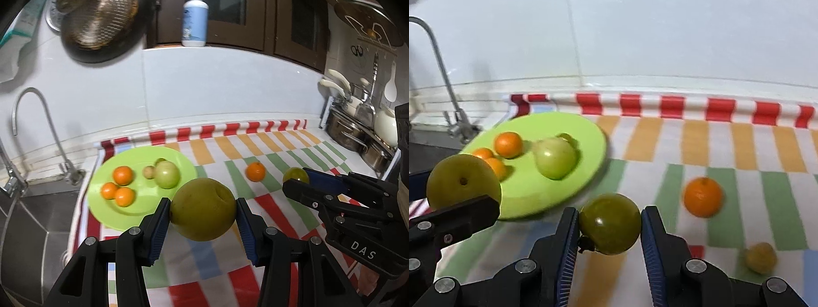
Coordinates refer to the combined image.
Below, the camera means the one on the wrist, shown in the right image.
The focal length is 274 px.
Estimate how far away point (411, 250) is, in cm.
8.7
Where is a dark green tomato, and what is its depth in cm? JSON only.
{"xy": [610, 224], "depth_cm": 10.9}
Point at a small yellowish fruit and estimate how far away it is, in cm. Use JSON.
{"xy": [761, 257], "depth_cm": 18.6}
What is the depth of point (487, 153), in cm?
34.4
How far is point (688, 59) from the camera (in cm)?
38.1
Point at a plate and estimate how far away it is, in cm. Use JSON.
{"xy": [557, 195], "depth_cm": 28.7}
